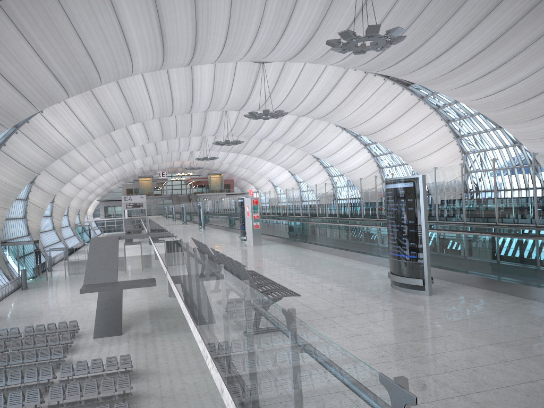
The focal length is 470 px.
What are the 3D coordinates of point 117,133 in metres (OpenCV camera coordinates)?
(-19.44, -8.94, 59.35)

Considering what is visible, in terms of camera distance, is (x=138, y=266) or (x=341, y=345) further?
(x=138, y=266)

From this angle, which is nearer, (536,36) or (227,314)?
(227,314)

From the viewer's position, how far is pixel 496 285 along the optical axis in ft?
23.9

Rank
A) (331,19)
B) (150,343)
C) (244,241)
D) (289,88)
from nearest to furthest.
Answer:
1. (244,241)
2. (150,343)
3. (331,19)
4. (289,88)

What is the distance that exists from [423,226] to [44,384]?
15862mm

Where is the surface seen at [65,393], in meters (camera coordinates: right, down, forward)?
(-7.04, 6.44, 16.03)

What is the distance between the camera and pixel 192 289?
21.1 ft

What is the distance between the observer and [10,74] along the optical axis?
24.2 meters

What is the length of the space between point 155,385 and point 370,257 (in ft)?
35.3

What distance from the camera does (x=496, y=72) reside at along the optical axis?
3373cm

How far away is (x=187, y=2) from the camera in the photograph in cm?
2502

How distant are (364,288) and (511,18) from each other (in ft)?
93.6

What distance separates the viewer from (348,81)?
1820 inches

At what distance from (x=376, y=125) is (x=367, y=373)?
52.8 meters

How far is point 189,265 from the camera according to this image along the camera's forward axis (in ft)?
21.6

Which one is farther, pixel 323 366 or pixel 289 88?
pixel 289 88

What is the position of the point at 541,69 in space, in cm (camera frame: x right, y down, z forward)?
(1875, -935, 3282)

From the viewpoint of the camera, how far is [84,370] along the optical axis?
18.0 m

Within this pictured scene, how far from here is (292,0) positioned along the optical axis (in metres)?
26.8

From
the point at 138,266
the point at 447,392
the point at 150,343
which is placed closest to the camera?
the point at 447,392

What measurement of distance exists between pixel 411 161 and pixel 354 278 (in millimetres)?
49900

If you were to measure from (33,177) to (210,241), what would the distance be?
3173 centimetres
